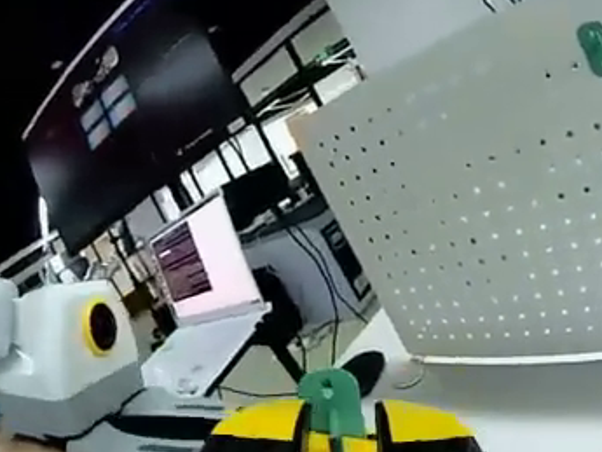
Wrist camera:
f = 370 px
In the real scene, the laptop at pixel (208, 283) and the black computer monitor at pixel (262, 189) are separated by 229.6 cm, point to point.
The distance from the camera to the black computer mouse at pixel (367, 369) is 54.3 cm.
